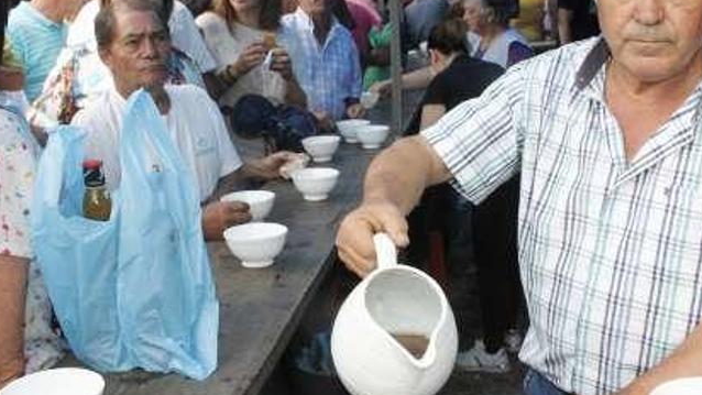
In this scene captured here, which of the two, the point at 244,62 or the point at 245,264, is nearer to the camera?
the point at 245,264

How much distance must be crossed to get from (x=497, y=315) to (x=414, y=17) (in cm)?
482

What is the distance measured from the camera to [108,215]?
1.92 meters

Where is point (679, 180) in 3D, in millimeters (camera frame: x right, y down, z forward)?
(617, -31, 1664)

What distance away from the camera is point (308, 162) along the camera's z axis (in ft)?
12.9

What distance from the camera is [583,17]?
9.89 m

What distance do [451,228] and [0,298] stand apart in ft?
13.7

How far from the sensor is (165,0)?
396 centimetres

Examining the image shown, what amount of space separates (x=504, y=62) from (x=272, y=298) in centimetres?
321

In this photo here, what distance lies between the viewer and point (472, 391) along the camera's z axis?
14.0ft

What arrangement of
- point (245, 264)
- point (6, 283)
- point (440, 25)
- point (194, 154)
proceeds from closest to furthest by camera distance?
point (6, 283) < point (245, 264) < point (194, 154) < point (440, 25)

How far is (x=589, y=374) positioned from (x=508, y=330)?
283 centimetres

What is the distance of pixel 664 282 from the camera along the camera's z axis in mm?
1679

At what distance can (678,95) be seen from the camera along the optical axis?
1.71 metres

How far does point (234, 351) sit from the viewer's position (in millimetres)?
2083

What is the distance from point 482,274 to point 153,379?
2.83 meters

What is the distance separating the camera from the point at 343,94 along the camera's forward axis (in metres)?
5.19

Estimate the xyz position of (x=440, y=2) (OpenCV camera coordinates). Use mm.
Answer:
(830, -1805, 8279)

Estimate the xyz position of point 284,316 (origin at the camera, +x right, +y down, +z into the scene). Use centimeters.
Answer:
(-17, 30, 229)

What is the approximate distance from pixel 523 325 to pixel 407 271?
351 centimetres

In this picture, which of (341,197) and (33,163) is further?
(341,197)

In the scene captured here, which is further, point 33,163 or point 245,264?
point 245,264

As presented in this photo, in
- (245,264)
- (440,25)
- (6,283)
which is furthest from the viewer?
(440,25)
